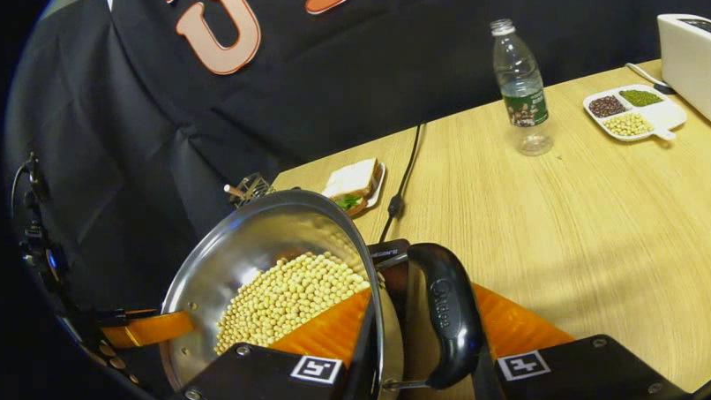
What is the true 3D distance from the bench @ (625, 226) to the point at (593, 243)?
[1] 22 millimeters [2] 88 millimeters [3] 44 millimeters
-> [3] 44 millimeters
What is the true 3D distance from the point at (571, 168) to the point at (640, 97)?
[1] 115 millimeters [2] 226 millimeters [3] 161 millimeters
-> [2] 226 millimeters
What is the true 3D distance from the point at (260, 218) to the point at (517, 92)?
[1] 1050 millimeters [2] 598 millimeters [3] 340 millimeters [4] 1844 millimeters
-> [3] 340 millimeters
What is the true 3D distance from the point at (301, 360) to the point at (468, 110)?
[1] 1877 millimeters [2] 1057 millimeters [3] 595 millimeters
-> [3] 595 millimeters
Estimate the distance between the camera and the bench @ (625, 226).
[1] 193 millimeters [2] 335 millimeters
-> [1] 193 millimeters
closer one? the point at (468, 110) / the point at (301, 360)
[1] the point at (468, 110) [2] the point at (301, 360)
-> [2] the point at (301, 360)
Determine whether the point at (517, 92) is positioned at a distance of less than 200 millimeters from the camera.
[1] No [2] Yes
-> [1] No
